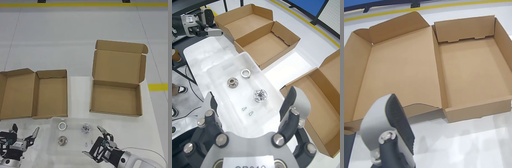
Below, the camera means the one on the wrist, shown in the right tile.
Could you check which is nearer to the camera, the point at (415, 16) or the white table at (460, 145)? -> The white table at (460, 145).
Could you check which is nearer to the camera, the point at (498, 127) or the point at (491, 25)? -> The point at (498, 127).
Could you check which is nearer to the camera, the point at (499, 53) or the point at (435, 90)? -> The point at (435, 90).
Could you check which is nearer to the camera, the point at (354, 161) or the point at (358, 55)? -> The point at (354, 161).
What's the as-the-crow-flies distance from the white table at (460, 145) to the point at (354, 161)? -> 23.4 centimetres.
need distance the point at (491, 25) to the point at (499, 53) -> 10.2 centimetres.
